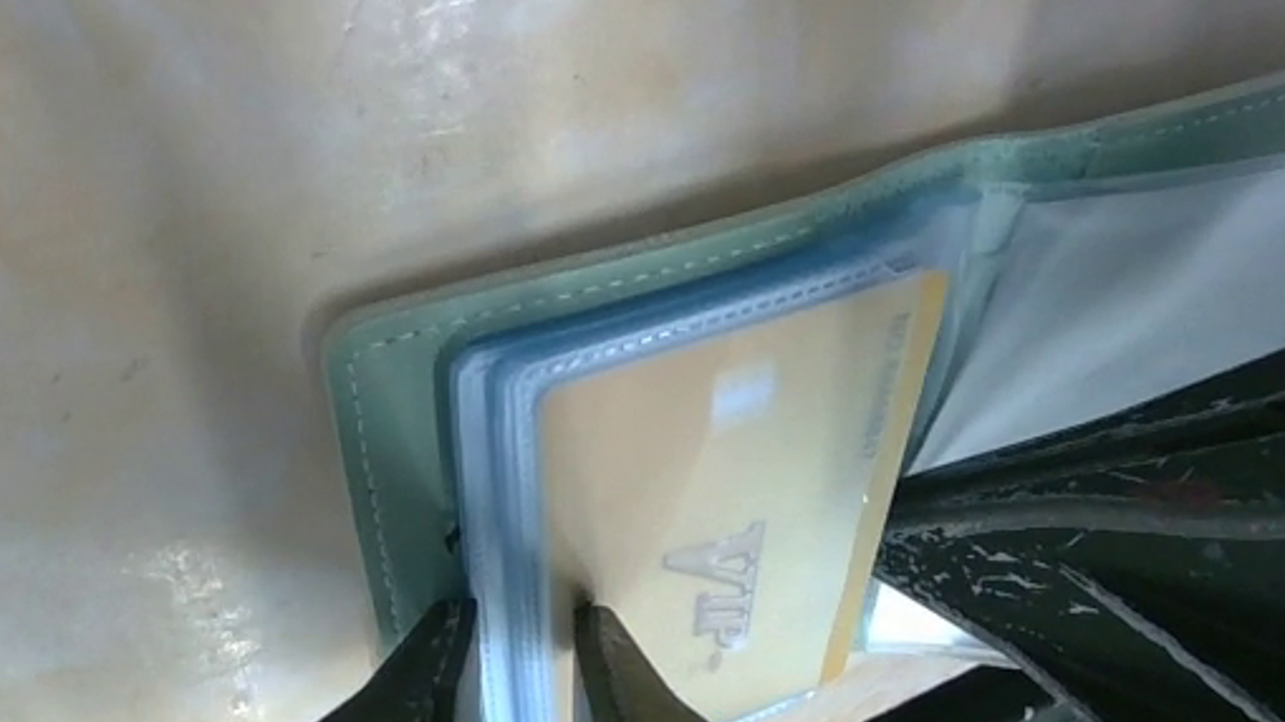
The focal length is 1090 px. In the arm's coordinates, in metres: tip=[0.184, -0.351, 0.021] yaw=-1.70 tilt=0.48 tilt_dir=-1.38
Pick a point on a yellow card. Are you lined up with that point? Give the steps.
Yellow card: at (725, 448)
Spot straight below the gripper: (518, 634)
Gap right in the picture ≈ 0.027 m
Gap up in the picture ≈ 0.027 m
Picture right, in the arm's axes = (cos(yaw), sin(yaw)) = (cos(-1.70), sin(-1.70)) = (-0.129, -0.992)
Picture up, in the arm's axes = (-sin(yaw), cos(yaw)) = (0.992, -0.129)
Move = gap right · picture right + gap up · picture up = 0.027 · (-0.129, -0.992) + 0.027 · (0.992, -0.129) = (0.023, -0.030) m
Goal = tip + move = (0.184, -0.351) + (0.023, -0.030) = (0.207, -0.381) m
Length of the move = √(0.023² + (-0.030)²) = 0.038 m
Lined up (within 0.02 m)? 0.038 ≥ 0.02, so no
